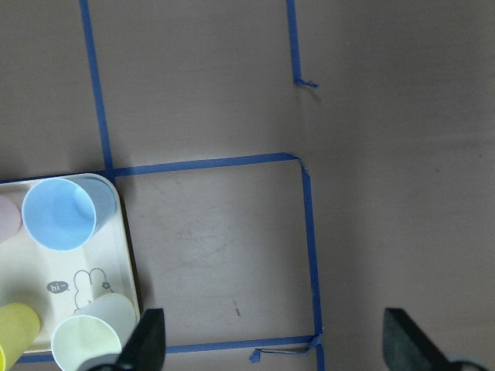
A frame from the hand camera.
The yellow cup at (19, 321) lands on which side, right or left, if the image is flipped top-to-bottom? Format: JSON
Answer: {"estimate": "left"}
Relative to the pale blue cup at (66, 210), is a leftward gripper move in the camera view a move away from or toward it? Format: JSON
Answer: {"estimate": "toward"}
Which way must the camera pan, right or left, for the yellow cup at (19, 321) to leave the frame without ever passing the middle? Format: JSON
Answer: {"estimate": "right"}
Where would the pale blue cup at (66, 210) land, top or bottom, once the image is given a quarter-turn counterclockwise? Format: JSON
Answer: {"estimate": "bottom"}
